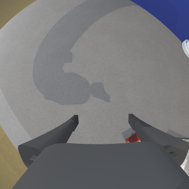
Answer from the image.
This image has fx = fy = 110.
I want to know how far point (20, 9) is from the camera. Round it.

About 1.24 metres.

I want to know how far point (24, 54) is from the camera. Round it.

About 0.27 metres.

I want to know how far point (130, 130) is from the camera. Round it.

About 0.24 metres.

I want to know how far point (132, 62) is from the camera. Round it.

About 0.27 metres.

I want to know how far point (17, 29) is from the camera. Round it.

About 0.29 metres.

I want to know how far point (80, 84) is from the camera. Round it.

About 0.26 metres.

